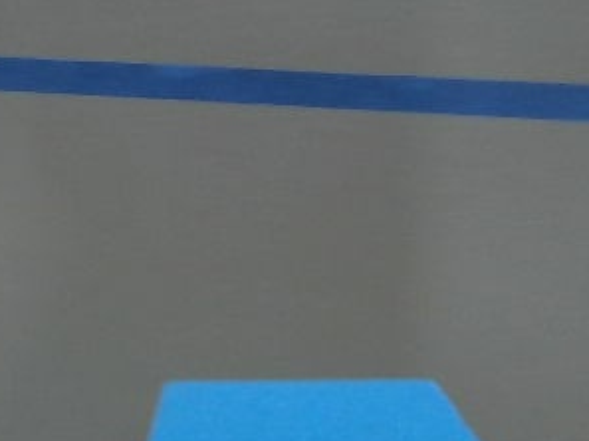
Depth order question: does pixel (286, 428) come after pixel (66, 209) going away from the camera?
no
checking depth order, pixel (229, 436) or pixel (417, 108) nearer the camera?
pixel (229, 436)
is pixel (405, 344) closer than 46 centimetres to the camera
yes
